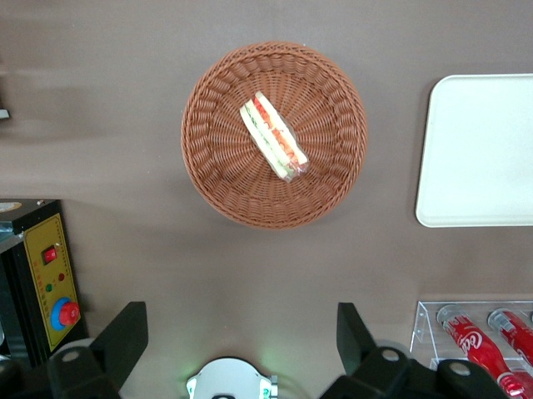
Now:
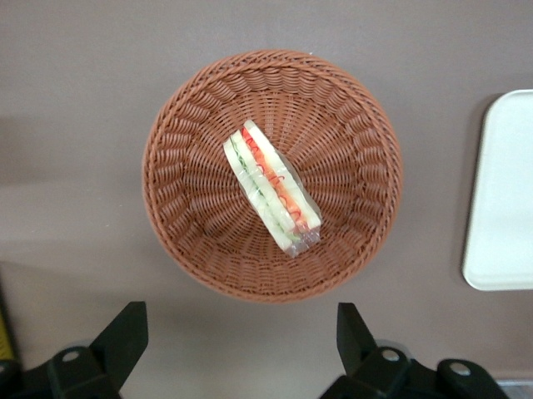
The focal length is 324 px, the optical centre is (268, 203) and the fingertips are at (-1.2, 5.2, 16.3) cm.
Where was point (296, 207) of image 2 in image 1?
[290, 150]
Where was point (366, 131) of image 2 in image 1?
[342, 102]
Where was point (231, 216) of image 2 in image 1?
[243, 165]
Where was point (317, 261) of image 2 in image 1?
[306, 200]
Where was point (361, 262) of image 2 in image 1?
[337, 198]
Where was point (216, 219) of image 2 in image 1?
[231, 167]
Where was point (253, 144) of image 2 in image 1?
[262, 108]
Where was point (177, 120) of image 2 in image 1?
[208, 91]
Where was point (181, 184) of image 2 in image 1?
[206, 139]
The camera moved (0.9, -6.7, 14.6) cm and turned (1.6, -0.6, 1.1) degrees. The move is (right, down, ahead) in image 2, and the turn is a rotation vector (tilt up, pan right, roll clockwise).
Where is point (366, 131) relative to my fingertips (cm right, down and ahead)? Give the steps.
In image 1: (342, 102)
Lens distortion: small
Without the rotation = (342, 102) rotated by (-1.6, 0.6, -1.1) degrees = (343, 110)
Disparity in x = 343 - 366 = -23 px
Pixels from centre = 343 - 268 = 75 px
Depth = (focal length × move right - pixels from centre × move ahead) / disparity = (324 × 0.9 - 75 × 14.6) / (-23) = (291.6 - 1095) / (-23) = -803.4 / (-23) = 34.9 cm
Right of the camera = (x - centre x) × depth / focal length = (366 - 268) × 34.9 / 324 = 10.6 cm
Down from the camera = (y - centre y) × depth / focal length = (131 - 203) × 34.9 / 324 = -7.8 cm
From the fingertips = (right, down, depth) - fingertips = (10.6, -7.8, 34.9) - (-1.2, 5.2, 16.3) = (11.8, -13.0, 18.6) cm
Between the fingers? no
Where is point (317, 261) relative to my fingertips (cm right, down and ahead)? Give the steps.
In image 1: (306, 200)
Lens distortion: small
Without the rotation = (306, 200) rotated by (-1.6, 0.6, -1.1) degrees = (309, 208)
Disparity in y = 208 - 261 = -53 px
Pixels from centre = 208 - 203 = 5 px
Depth = (focal length × move down - pixels from centre × move ahead) / disparity = (324 × (-6.7) - 5 × 14.6) / (-53) = (-2170.8 - 73) / (-53) = -2243.8 / (-53) = 42.3 cm
Right of the camera = (x - centre x) × depth / focal length = (317 - 268) × 42.3 / 324 = 6.4 cm
Down from the camera = (y - centre y) × depth / focal length = (261 - 203) × 42.3 / 324 = 7.6 cm
From the fingertips = (right, down, depth) - fingertips = (6.4, 7.6, 42.3) - (-1.2, 5.2, 16.3) = (7.6, 2.4, 26.0) cm
Between the fingers? no
